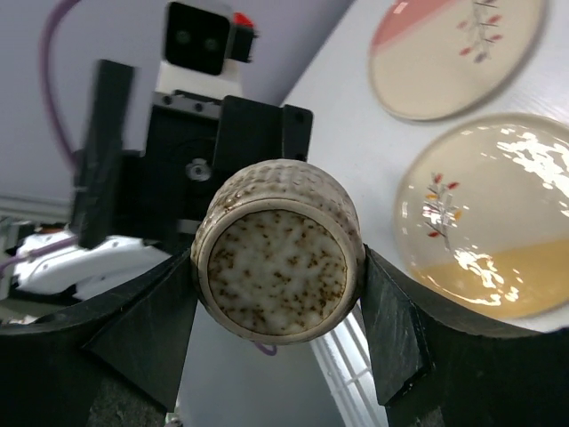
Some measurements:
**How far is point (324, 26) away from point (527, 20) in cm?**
~34.4 centimetres

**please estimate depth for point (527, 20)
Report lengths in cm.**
~36.1 centimetres

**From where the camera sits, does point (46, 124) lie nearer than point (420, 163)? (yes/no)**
no

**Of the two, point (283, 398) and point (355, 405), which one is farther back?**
point (283, 398)

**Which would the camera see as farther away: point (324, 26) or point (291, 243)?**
point (324, 26)

